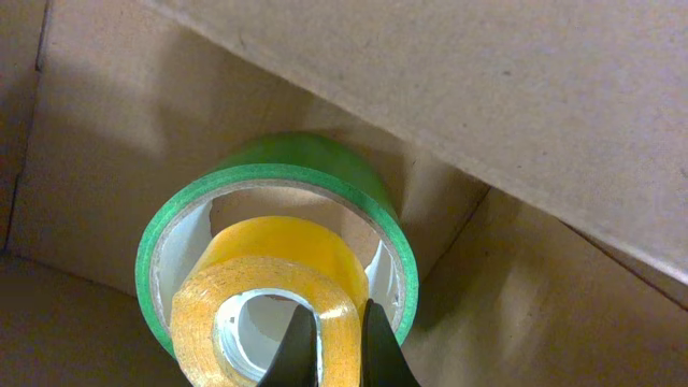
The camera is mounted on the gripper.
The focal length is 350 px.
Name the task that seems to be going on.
Moving rolls of tape in or out of a cardboard box

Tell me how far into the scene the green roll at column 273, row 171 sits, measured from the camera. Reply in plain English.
The green roll at column 273, row 171 has a depth from the camera of 0.10 metres.

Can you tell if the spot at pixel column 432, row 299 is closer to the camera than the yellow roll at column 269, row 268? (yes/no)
no

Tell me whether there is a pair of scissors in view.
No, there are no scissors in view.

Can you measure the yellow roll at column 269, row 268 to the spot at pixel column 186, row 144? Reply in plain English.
The direct distance between the yellow roll at column 269, row 268 and the spot at pixel column 186, row 144 works out to 0.09 metres.

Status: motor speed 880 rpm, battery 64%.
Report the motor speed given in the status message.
The motor speed is 880 rpm.

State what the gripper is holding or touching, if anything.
The gripper is holding the yellow roll by its rim.

